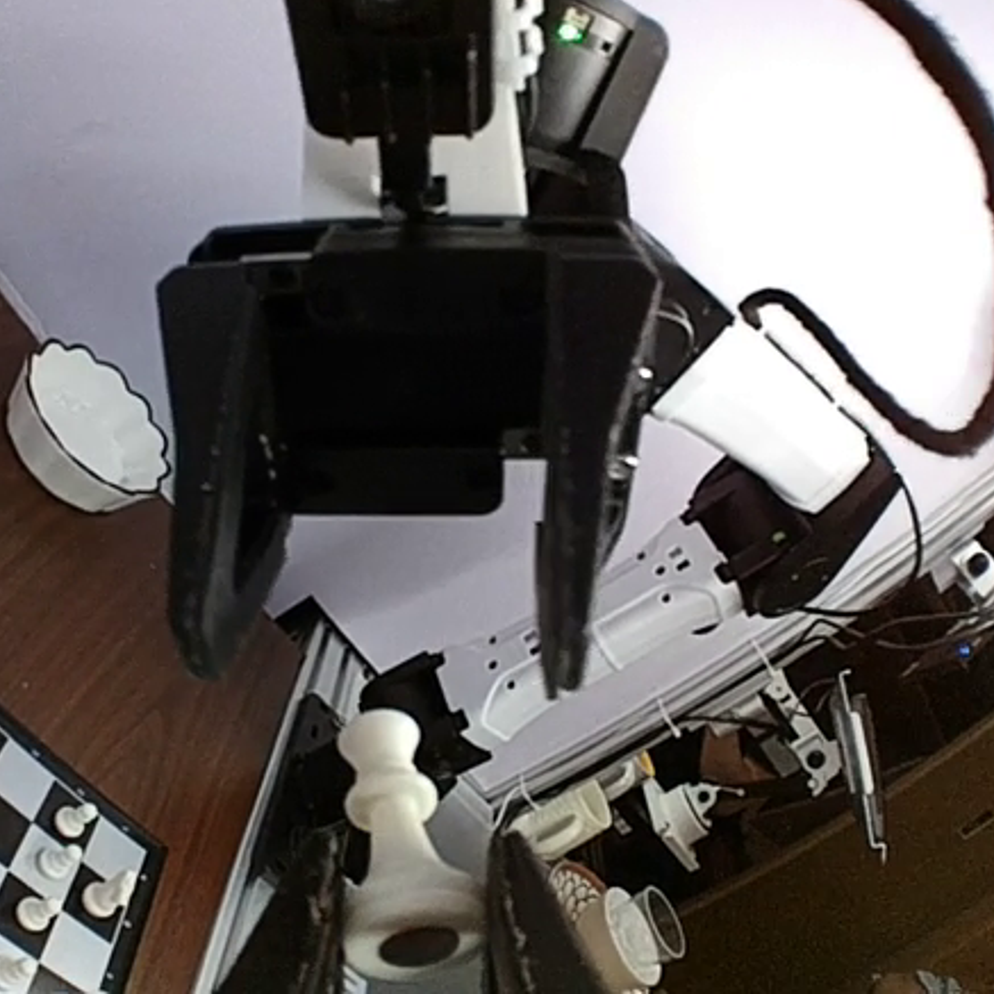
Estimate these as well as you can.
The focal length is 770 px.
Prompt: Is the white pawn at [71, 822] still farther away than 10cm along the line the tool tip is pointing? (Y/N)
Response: Y

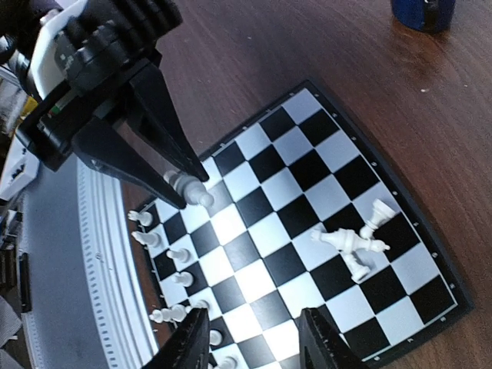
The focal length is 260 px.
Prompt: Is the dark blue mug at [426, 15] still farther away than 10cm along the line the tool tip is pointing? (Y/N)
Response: Y

